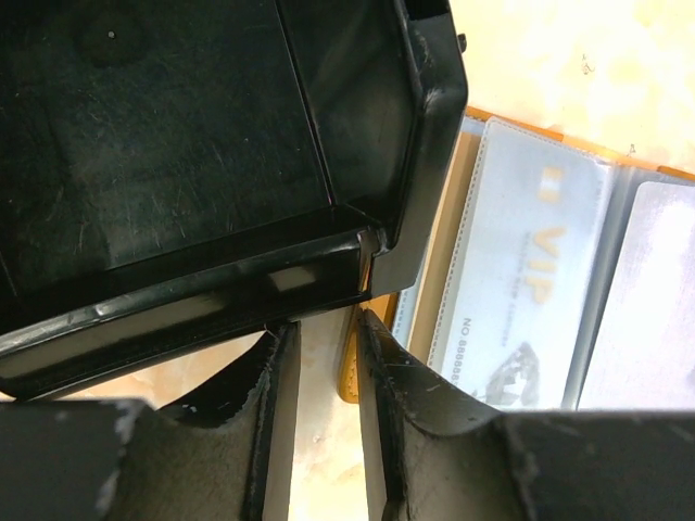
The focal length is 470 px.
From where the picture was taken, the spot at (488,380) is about 17.2 cm away.
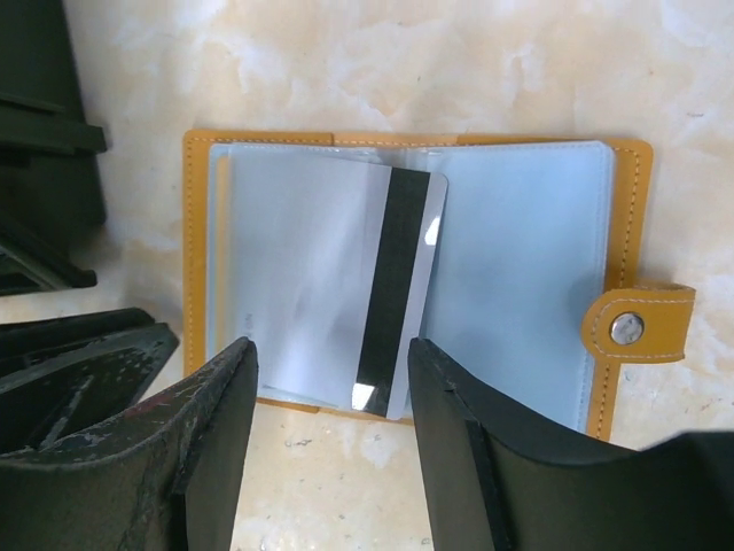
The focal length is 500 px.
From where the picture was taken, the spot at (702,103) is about 15.2 cm away.
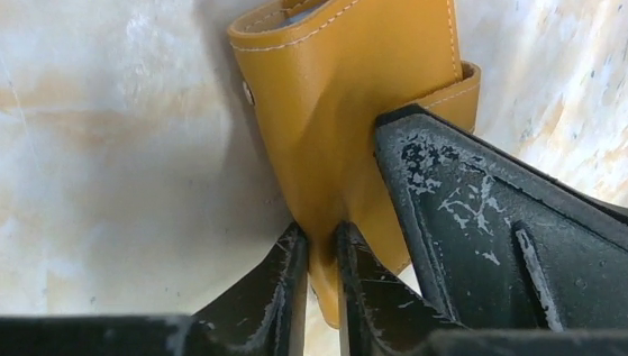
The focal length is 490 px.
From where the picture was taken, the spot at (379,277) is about 9.9 cm away.
